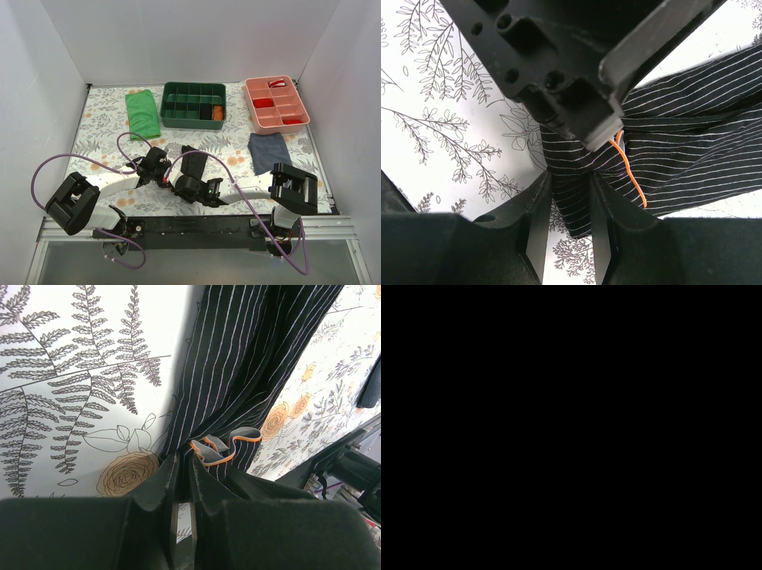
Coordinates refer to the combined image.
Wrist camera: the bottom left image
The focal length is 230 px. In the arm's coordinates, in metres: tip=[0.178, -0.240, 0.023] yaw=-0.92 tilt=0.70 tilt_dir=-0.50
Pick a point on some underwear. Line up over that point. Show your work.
Underwear: at (249, 356)
Spot straight below the gripper: (183, 457)
Offset right in the image ~ 0.048 m
Offset up in the image ~ 0.056 m
Image right, in the arm's axes = (cos(yaw), sin(yaw)) = (cos(-0.92), sin(-0.92)) = (0.606, -0.796)
Image up, in the arm's axes = (-sin(yaw), cos(yaw)) = (0.796, 0.606)
Move = offset right * image right + offset up * image up = 0.048 * (0.606, -0.796) + 0.056 * (0.796, 0.606) = (0.074, -0.004) m
Target = tip + move = (0.178, -0.240) + (0.074, -0.004) = (0.252, -0.244) m
Length of the move = sqrt(0.074**2 + (-0.004)**2) = 0.074 m
Lined up already (within 0.02 m)? 0.074 >= 0.02, so no
